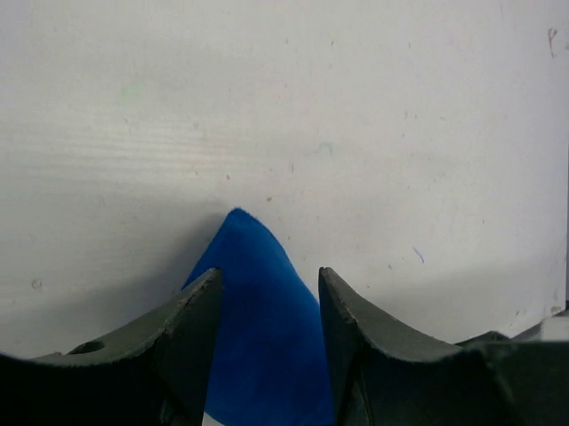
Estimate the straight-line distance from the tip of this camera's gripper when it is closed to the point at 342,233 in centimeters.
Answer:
13.7

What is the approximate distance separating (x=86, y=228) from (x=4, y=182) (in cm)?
3.8

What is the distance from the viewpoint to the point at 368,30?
289 millimetres

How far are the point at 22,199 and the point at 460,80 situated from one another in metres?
0.406

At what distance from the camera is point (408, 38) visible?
32.1 cm

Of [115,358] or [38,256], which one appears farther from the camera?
[38,256]

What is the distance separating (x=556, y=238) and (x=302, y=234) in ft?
1.735

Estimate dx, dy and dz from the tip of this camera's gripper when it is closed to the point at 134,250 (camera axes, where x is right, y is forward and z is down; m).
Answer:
(-0.075, 0.037, -0.006)

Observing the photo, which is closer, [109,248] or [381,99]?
[109,248]

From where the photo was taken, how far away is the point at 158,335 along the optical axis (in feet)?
0.258

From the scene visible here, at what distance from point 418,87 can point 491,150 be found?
160mm

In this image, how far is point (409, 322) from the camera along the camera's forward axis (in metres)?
0.331

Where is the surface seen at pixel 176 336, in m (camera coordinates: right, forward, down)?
(-0.028, 0.084, 0.030)

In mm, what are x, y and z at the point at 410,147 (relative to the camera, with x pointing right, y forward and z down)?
(113, 325, -64)

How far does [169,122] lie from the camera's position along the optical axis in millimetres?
194

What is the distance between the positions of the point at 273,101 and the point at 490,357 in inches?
8.79

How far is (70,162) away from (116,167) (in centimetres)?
2.1

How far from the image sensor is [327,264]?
26.7 centimetres

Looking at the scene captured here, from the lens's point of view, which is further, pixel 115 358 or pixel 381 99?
pixel 381 99

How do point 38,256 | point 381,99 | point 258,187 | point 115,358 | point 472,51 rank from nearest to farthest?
point 115,358, point 38,256, point 258,187, point 381,99, point 472,51

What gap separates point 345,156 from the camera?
27.6 centimetres

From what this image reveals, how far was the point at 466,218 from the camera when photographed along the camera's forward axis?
1.280 feet

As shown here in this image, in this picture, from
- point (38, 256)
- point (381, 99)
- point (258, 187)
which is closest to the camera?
point (38, 256)

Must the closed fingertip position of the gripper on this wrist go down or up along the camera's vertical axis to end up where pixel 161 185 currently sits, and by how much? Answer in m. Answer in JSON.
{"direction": "up", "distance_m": 0.041}

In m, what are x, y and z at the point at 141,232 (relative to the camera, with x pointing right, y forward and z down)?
(-0.080, 0.187, 0.009)

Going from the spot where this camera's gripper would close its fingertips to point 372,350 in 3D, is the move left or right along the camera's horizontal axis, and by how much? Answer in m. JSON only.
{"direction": "right", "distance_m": 0.024}

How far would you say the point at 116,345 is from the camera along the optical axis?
0.235 ft
